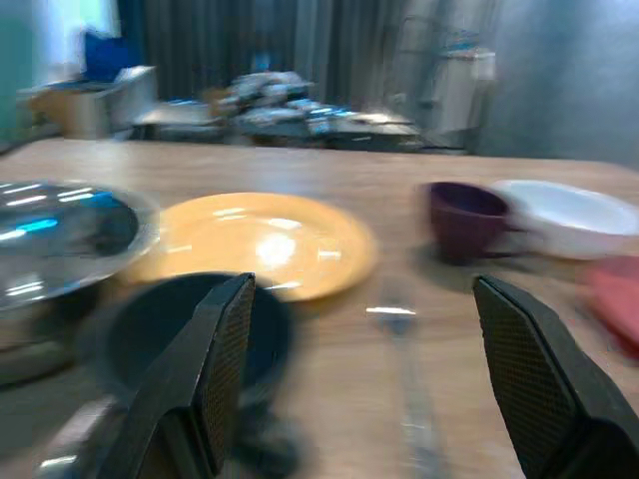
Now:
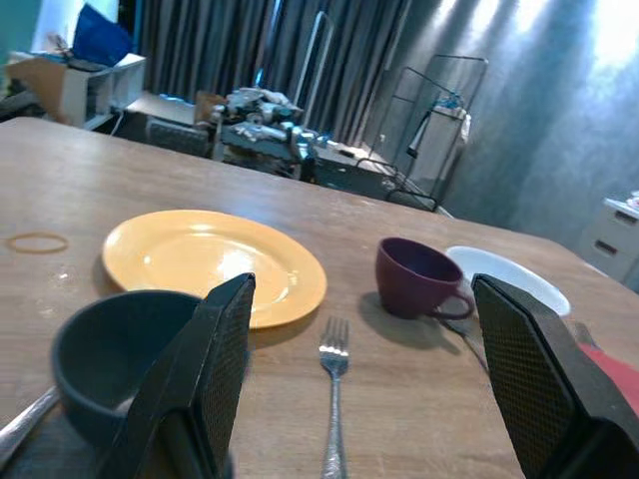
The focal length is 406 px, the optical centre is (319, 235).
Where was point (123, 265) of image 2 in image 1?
[156, 260]
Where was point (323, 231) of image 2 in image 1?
[357, 193]
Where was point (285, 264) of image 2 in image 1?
[323, 232]
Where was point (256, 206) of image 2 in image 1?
[282, 181]
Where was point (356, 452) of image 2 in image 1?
[438, 413]
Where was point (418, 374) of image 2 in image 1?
hidden
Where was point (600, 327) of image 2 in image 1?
out of view
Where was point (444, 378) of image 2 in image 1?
hidden
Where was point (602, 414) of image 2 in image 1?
on the gripper
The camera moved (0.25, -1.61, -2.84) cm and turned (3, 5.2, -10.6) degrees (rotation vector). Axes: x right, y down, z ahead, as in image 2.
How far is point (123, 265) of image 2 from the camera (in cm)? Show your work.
In image 1: (156, 260)
Lens distortion: small
With the camera's turn undone = (156, 260) rotated by (-3, -5.2, 10.6) degrees = (107, 247)
Shift in y = 247 - 265 = -18 px
Pixels from centre = 247 - 235 = 12 px
Depth = (focal length * move down - pixels from centre * move ahead) / shift = (406 * (-1.61) - 12 * (-2.84)) / (-18) = (-653.66 - (-34.08)) / (-18) = -619.58 / (-18) = 34.4 cm
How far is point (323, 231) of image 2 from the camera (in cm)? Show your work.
In image 1: (357, 193)
Lens distortion: small
With the camera's turn undone = (357, 193) rotated by (-3, -5.2, 10.6) degrees = (325, 219)
Shift in y = 219 - 231 = -12 px
Pixels from centre = 219 - 235 = -16 px
Depth = (focal length * move down - pixels from centre * move ahead) / shift = (406 * (-1.61) - (-16) * (-2.84)) / (-12) = (-653.66 - 45.44) / (-12) = -699.1 / (-12) = 58.3 cm
